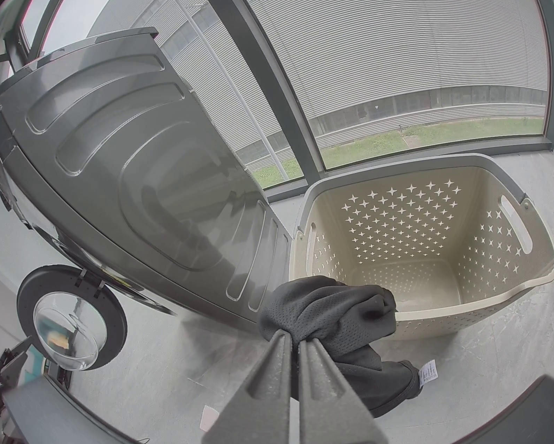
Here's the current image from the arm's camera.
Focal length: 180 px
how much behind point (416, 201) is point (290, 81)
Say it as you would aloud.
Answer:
Thirty-one centimetres
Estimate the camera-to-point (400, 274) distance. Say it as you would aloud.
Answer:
Forty-six centimetres
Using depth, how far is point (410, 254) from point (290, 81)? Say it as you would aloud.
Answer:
Seventy-six centimetres
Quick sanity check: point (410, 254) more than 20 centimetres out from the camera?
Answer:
Yes
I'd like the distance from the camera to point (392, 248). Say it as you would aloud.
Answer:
Forty-four centimetres
